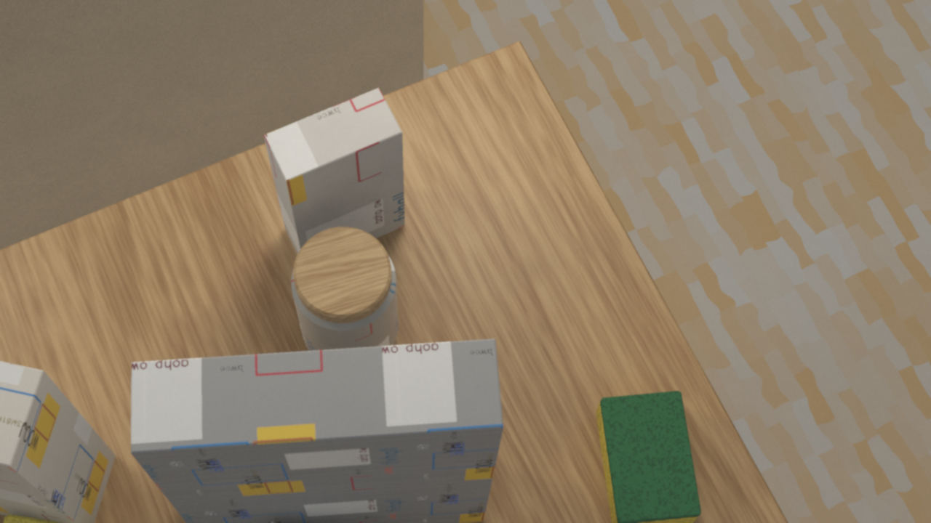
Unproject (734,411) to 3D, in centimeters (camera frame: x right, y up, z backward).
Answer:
(32.7, -18.2, -170.2)

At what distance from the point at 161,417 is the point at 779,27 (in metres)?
1.336

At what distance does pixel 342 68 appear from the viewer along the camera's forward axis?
1.538m

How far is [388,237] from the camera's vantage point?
3.638 feet

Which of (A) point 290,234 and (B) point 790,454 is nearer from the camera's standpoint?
(A) point 290,234

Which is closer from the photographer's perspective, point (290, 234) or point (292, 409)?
point (292, 409)

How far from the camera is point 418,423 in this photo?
2.552 feet

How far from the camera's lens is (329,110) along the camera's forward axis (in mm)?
964

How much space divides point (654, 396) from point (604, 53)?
0.928m

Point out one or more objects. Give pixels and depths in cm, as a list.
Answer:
- sponge [647,458]: 101.6 cm

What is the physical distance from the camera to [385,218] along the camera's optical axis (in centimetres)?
108.0

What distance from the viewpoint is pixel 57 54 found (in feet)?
4.195

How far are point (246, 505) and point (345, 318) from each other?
0.141 meters

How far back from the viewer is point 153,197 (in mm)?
1116

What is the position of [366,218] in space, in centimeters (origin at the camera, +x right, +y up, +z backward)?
(-7.5, 3.3, -106.3)

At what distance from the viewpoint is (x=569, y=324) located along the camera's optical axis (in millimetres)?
1087

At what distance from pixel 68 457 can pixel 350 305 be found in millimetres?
211

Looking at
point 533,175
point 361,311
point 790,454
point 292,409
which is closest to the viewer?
point 292,409
